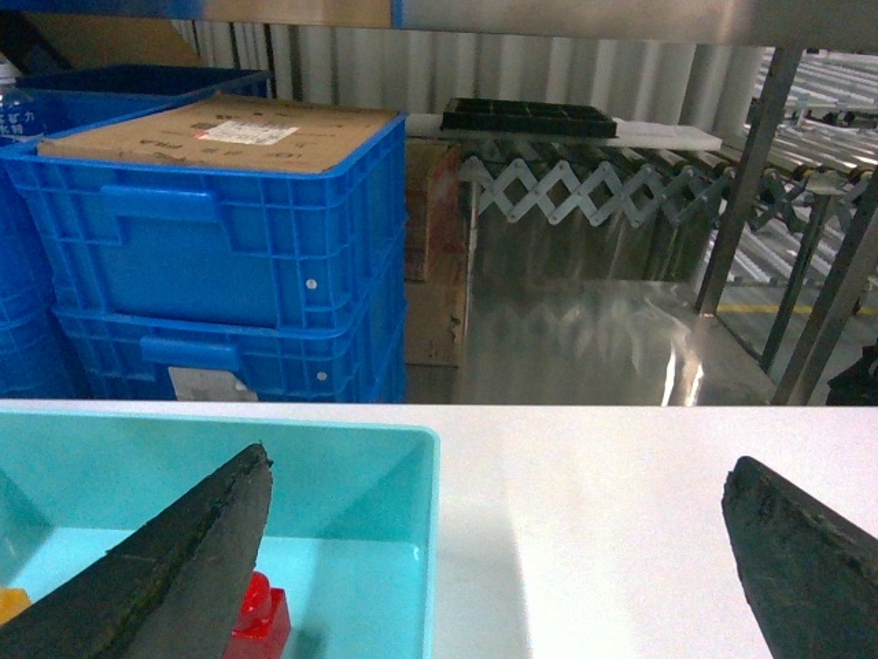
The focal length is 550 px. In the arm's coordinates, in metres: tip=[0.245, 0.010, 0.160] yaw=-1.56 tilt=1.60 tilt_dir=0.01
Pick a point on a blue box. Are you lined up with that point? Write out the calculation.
Blue box: pixel (428, 460)
Going straight down, the gripper lands: below the picture
Error right in the picture ≈ -0.019 m
Error up in the picture ≈ 0.187 m
Picture right, in the arm's axes = (cos(yaw), sin(yaw)) = (cos(-1.56), sin(-1.56)) = (0.011, -1.000)
Picture up, in the arm's axes = (-sin(yaw), cos(yaw)) = (1.000, 0.011)
Move = error right * picture right + error up * picture up = -0.019 * (0.011, -1.000) + 0.187 * (1.000, 0.011) = (0.187, 0.021) m
Target = tip + move = (0.245, 0.010) + (0.187, 0.021) = (0.432, 0.031) m
Distance to move = sqrt(0.187^2 + 0.021^2) = 0.188 m
Lined up (within 0.02 m)? 0.188 >= 0.02, so no
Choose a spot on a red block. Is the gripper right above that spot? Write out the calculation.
Red block: pixel (270, 619)
Going straight down, the gripper lands: below the picture
Error right in the picture ≈ -0.100 m
Error up in the picture ≈ 0.109 m
Picture right, in the arm's axes = (cos(yaw), sin(yaw)) = (cos(-1.56), sin(-1.56)) = (0.011, -1.000)
Picture up, in the arm's axes = (-sin(yaw), cos(yaw)) = (1.000, 0.011)
Move = error right * picture right + error up * picture up = -0.100 * (0.011, -1.000) + 0.109 * (1.000, 0.011) = (0.108, 0.101) m
Target = tip + move = (0.245, 0.010) + (0.108, 0.101) = (0.353, 0.111) m
Distance to move = sqrt(0.108^2 + 0.101^2) = 0.148 m
Lined up (within 0.02 m)? 0.148 >= 0.02, so no
